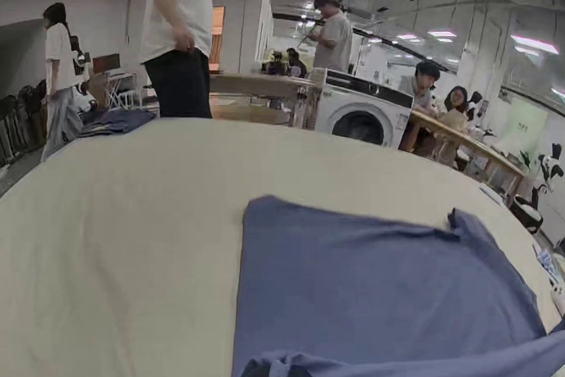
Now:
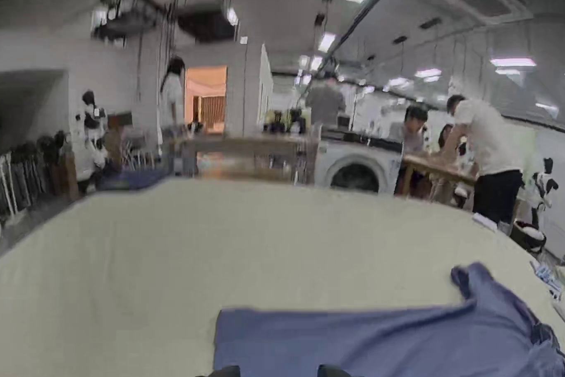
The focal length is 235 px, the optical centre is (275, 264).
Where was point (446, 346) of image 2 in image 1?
[458, 323]
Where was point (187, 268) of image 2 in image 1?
[178, 219]
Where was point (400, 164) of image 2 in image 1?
[408, 118]
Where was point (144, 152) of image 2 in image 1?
[131, 94]
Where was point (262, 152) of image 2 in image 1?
[259, 92]
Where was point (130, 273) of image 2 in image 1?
[113, 228]
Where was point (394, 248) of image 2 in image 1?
[405, 207]
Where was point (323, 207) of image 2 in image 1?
[328, 154]
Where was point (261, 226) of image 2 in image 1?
[261, 171]
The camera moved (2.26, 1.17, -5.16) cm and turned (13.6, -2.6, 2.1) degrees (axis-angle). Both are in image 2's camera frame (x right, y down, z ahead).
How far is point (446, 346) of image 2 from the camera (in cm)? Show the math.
Match in image 1: (458, 323)
Lens distortion: too large to triangulate
Depth by eye ~ 28.4 cm
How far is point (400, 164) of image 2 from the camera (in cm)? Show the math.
Match in image 1: (408, 118)
Lens distortion: too large to triangulate
Depth by eye ~ 135.4 cm
